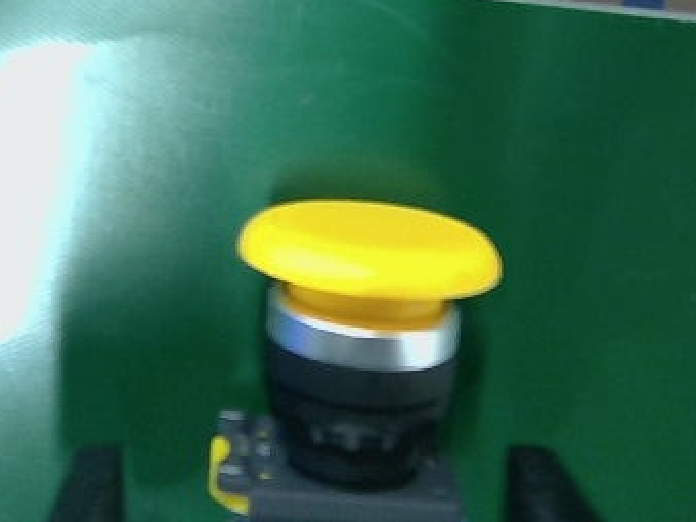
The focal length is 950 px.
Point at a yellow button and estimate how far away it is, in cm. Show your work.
Location: (363, 263)
Opposite edges: (241, 254), (500, 272)
Size in the image = sqrt((500 - 241)**2 + (272 - 254)**2) = 260 px
True size ~ 4.3 cm
Depth = focal length * true size / size in the image = 950 * 4.3 / 260 = 15.7 cm
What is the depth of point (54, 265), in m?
0.168
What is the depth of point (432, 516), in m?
0.148
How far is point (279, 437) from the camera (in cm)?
15.9
